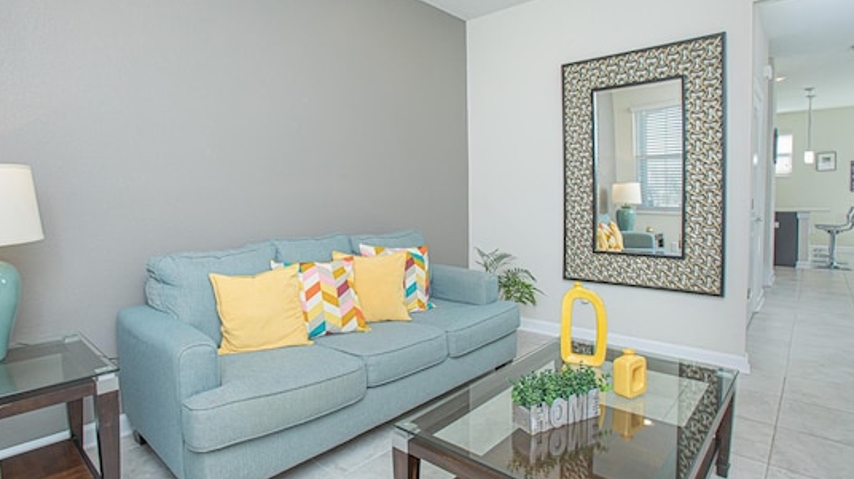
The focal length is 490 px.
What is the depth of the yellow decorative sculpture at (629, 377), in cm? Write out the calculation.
Opposite edges: (628, 348), (628, 399)
Real size ≈ 19.1 cm
Apparent size = 399 − 348 = 51 px
Depth = focal length × real size / apparent size = 490 × 19.1 / 51 = 183.5 cm
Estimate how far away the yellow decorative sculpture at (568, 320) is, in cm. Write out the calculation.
Opposite edges: (578, 282), (573, 365)
Real size ≈ 35.8 cm
Apparent size = √((578 − 573)² + (365 − 282)²) = 83 px
Depth = focal length × real size / apparent size = 490 × 35.8 / 83 = 211.3 cm
